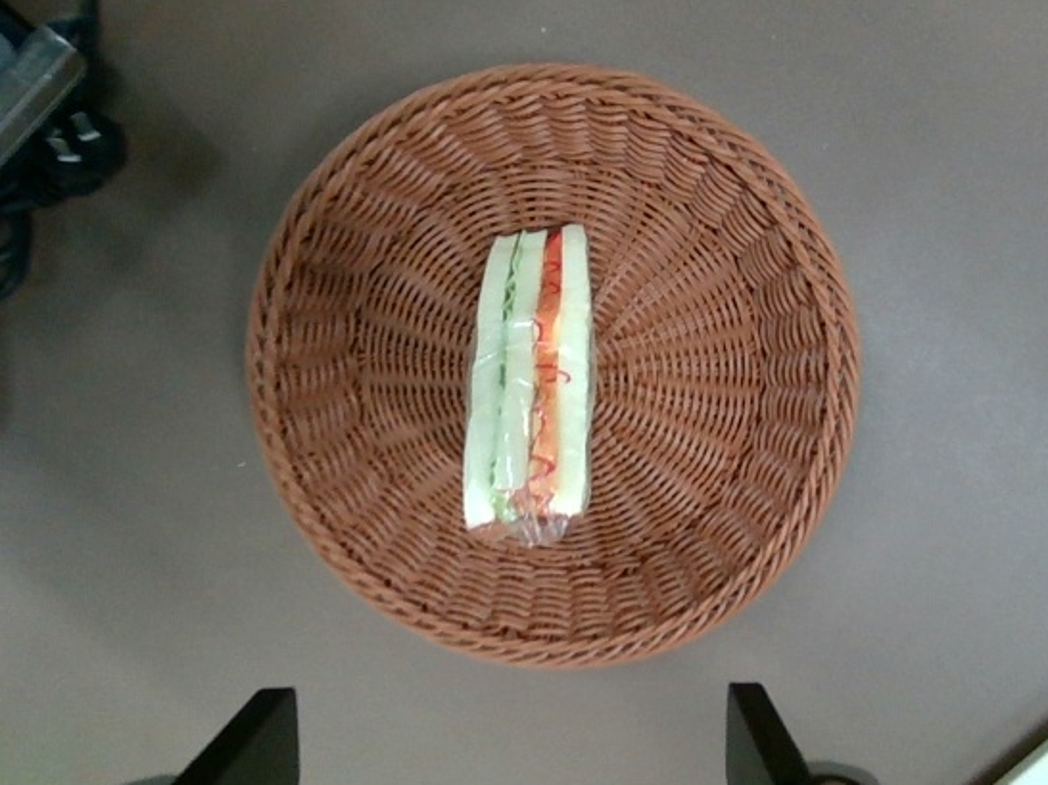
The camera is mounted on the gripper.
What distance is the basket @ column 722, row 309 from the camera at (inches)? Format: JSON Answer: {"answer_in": 15.1}
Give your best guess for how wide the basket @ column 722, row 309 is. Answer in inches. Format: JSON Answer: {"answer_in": 11.4}
